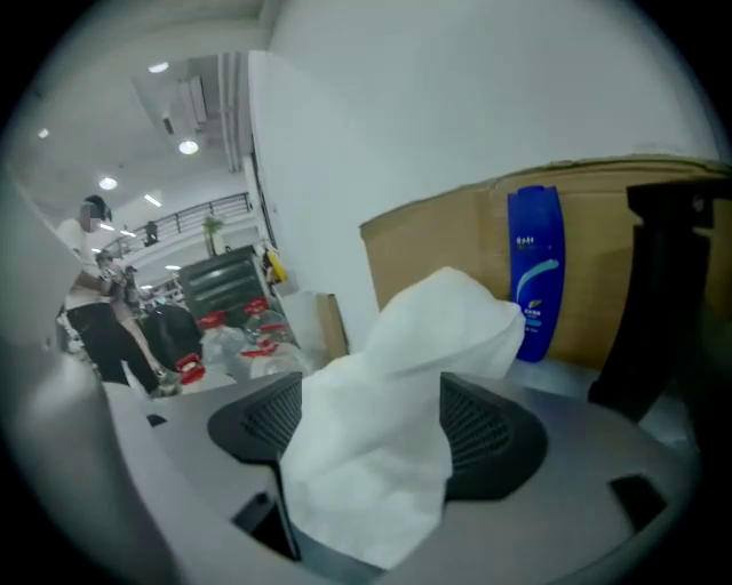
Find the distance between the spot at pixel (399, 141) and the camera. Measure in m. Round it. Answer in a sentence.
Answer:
The spot at pixel (399, 141) lies at roughly 0.25 metres from the camera.
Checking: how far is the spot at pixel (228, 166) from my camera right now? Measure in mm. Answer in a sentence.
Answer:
From the lens, the spot at pixel (228, 166) is about 4278 millimetres away.
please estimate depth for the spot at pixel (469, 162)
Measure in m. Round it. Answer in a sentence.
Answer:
The camera is separated from the spot at pixel (469, 162) by 0.18 metres.
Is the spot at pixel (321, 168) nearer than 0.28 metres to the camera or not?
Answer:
no
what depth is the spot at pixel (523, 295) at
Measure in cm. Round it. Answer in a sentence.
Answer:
The distance from the camera to the spot at pixel (523, 295) is 14 centimetres.
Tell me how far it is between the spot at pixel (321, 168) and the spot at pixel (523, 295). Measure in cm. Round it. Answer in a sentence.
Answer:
Measured in 3D, the distance from the spot at pixel (321, 168) to the spot at pixel (523, 295) is 62 centimetres.
